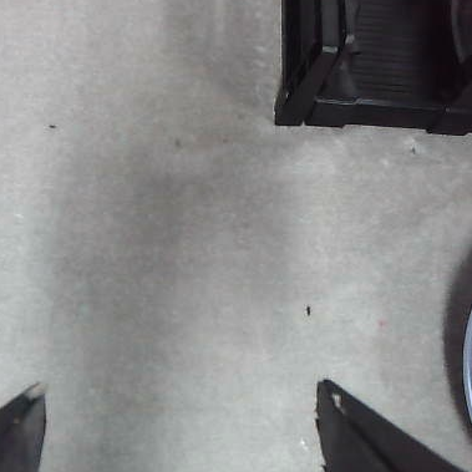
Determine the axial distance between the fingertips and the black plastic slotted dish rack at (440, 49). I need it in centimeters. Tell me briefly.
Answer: Estimated 27.8 cm.
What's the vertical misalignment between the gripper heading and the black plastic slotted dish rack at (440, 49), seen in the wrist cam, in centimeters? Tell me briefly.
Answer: 7.3 cm up relative to the gripper axis.
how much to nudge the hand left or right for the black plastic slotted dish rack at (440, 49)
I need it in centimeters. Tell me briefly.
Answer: 16.1 cm right.
